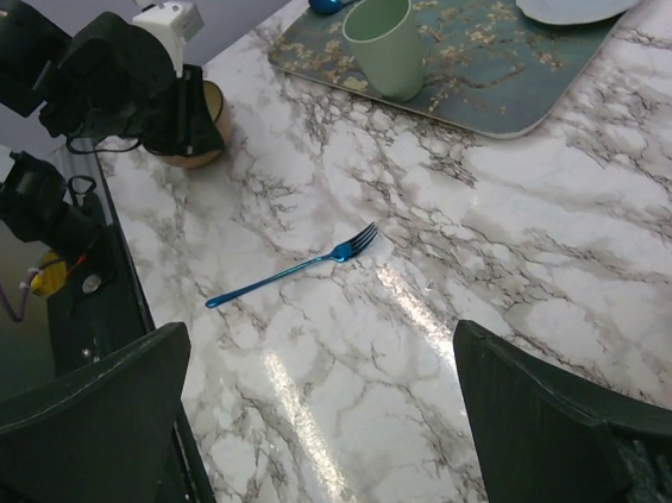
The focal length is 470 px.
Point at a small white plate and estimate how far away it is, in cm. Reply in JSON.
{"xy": [545, 2], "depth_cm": 55.6}
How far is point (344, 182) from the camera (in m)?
0.551
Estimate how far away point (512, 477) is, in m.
0.101
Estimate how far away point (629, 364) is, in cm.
35.3
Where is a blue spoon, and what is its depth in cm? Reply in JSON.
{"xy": [326, 5], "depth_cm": 71.9}
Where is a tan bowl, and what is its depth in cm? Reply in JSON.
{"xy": [218, 98], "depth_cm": 64.8}
